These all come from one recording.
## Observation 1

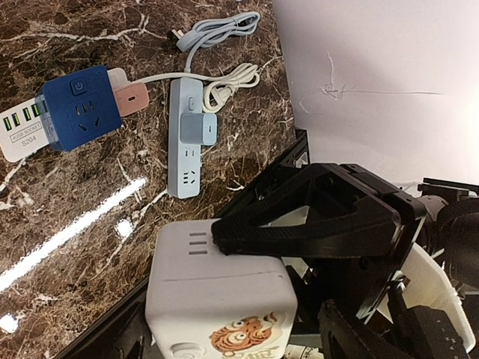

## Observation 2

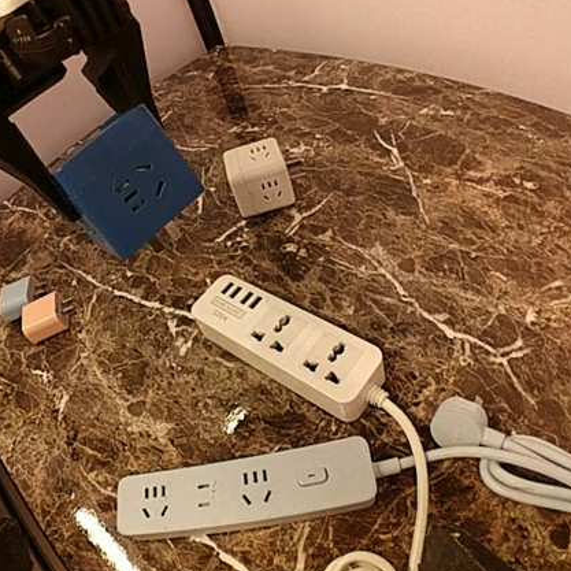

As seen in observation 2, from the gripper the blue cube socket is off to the left.
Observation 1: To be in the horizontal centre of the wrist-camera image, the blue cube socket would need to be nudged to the right.
